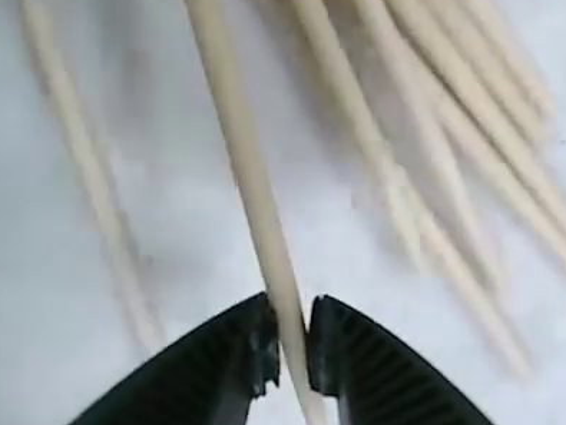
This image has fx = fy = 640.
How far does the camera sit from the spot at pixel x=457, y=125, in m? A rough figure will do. 0.14 m
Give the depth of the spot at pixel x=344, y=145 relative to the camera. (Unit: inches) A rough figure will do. 6 in
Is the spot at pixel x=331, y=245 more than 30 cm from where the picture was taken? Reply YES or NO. NO
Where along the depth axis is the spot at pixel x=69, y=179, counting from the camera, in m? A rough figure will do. 0.15 m
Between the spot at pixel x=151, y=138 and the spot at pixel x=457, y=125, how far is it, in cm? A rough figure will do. 7 cm
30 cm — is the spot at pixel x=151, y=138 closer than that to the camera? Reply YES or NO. YES
